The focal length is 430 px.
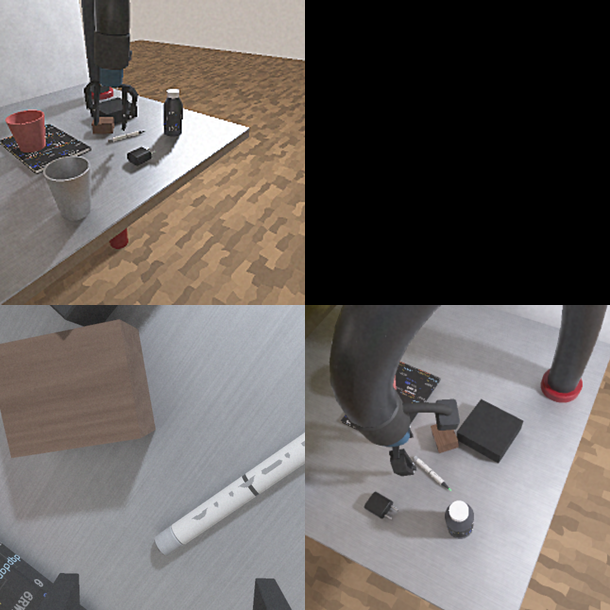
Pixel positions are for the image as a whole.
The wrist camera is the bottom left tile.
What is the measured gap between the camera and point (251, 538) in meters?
0.187

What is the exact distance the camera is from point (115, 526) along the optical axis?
199mm

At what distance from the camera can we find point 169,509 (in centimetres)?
19.2

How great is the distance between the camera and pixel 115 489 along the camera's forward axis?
19.6cm

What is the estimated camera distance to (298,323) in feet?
0.553

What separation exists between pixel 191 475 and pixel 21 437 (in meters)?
0.072

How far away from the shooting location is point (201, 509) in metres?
0.181

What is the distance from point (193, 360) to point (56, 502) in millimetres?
90

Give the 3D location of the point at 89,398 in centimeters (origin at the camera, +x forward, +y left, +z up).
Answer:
(16.0, 2.3, 2.2)

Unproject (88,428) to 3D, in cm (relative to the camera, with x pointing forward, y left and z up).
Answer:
(16.2, 2.4, 1.1)

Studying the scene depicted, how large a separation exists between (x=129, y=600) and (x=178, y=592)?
2.4 centimetres

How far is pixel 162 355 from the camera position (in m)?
0.181

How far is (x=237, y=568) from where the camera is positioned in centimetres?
19.1
